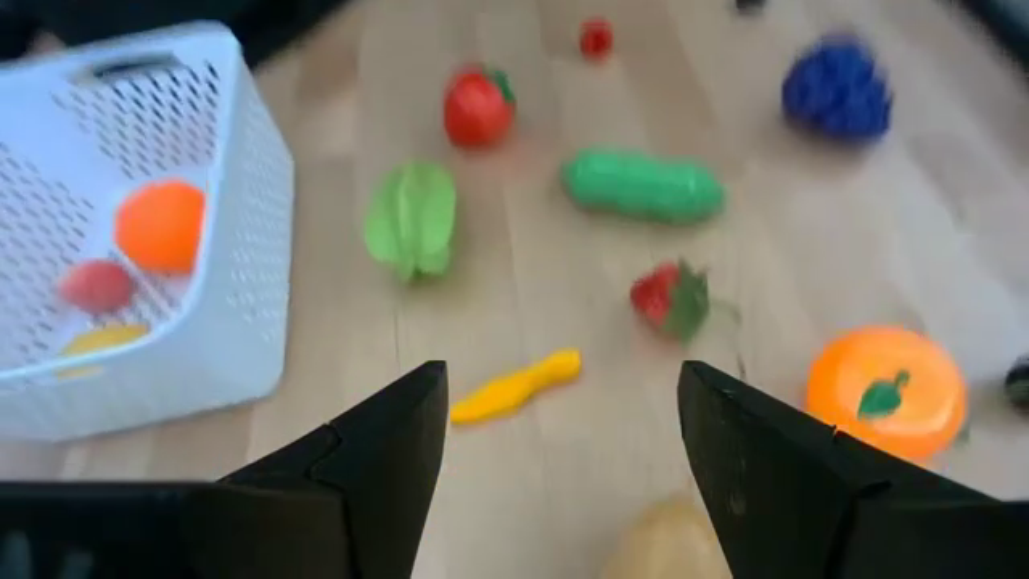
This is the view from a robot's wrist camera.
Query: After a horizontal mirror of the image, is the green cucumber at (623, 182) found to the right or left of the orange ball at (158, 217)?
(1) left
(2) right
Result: 1
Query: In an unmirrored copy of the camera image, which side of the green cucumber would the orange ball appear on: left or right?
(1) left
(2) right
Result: 1
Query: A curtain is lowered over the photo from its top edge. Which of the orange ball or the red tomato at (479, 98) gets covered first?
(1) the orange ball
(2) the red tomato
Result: 2
